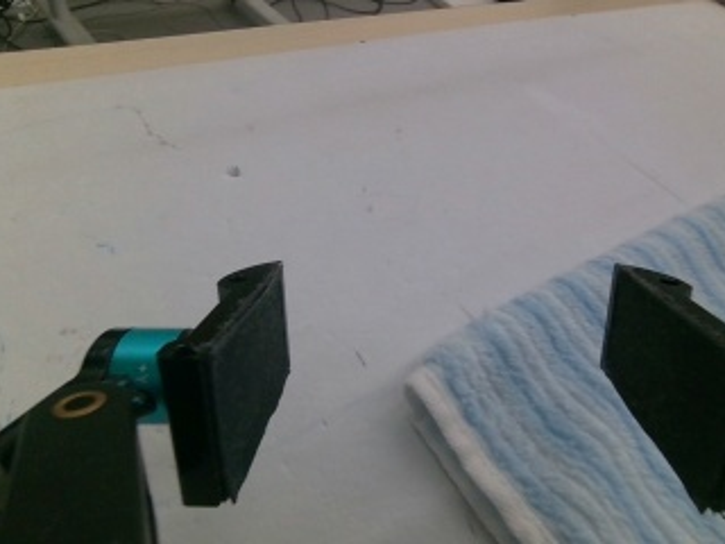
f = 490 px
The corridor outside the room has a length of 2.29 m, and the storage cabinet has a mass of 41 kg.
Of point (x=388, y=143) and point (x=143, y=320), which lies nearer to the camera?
point (x=143, y=320)
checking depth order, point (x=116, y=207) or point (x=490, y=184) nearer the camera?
point (x=116, y=207)
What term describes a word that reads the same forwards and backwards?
Such a word is called a palindrome.
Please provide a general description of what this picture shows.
The picture shows two black gripper fingers above a marked white surface, with a blue and white striped towel on the right and a teal and black cylindrical object on the left.
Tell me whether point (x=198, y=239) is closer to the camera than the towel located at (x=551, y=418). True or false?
false
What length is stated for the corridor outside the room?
The stated length of the corridor is 2.29 m.
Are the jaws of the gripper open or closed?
The jaws of the gripper are open.
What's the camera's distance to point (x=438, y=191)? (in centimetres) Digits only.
21.7
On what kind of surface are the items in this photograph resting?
A white tabletop
